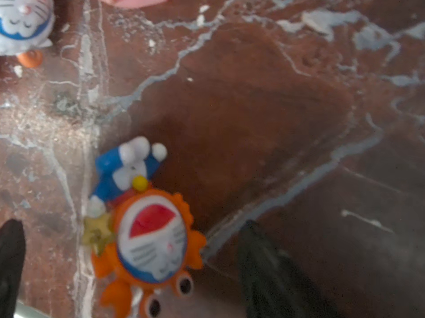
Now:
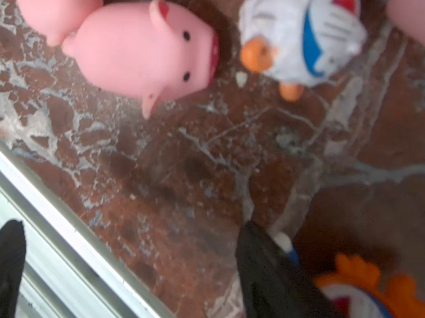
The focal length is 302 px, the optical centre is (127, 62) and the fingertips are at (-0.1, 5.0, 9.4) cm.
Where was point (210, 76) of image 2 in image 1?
out of view
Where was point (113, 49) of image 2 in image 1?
out of view
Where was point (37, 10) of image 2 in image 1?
out of view
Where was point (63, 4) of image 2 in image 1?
out of view
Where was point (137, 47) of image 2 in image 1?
out of view
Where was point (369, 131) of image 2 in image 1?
[107, 71]
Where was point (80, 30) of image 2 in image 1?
out of view
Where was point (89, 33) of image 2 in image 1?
out of view
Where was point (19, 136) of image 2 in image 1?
out of view
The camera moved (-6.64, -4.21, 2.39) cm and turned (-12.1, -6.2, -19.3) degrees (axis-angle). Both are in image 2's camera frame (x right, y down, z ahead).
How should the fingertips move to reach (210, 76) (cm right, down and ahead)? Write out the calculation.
In image 1: out of view, so can't triangulate
Estimated depth ≈ 9.5 cm
Right of the camera = (x - centre x) × depth / focal length = (210 - 127) × 9.5 / 302 = 2.6 cm
Down from the camera = (y - centre y) × depth / focal length = (76 - 62) × 9.5 / 302 = 0.4 cm
Offset = (right, down, depth) - fingertips = (2.6, 0.4, 9.5) - (-0.1, 5.0, 9.4) = (2.7, -4.6, 0.1) cm
If I closed now, would that point be between the fingertips? no
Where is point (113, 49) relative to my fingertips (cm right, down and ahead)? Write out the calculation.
In image 1: out of view, so can't triangulate
Estimated depth ≈ 9.6 cm
Right of the camera = (x - centre x) × depth / focal length = (113 - 127) × 9.6 / 302 = -0.4 cm
Down from the camera = (y - centre y) × depth / focal length = (49 - 62) × 9.6 / 302 = -0.4 cm
Offset = (right, down, depth) - fingertips = (-0.4, -0.4, 9.6) - (-0.1, 5.0, 9.4) = (-0.3, -5.4, 0.2) cm
If I closed now, would that point be between the fingertips? no
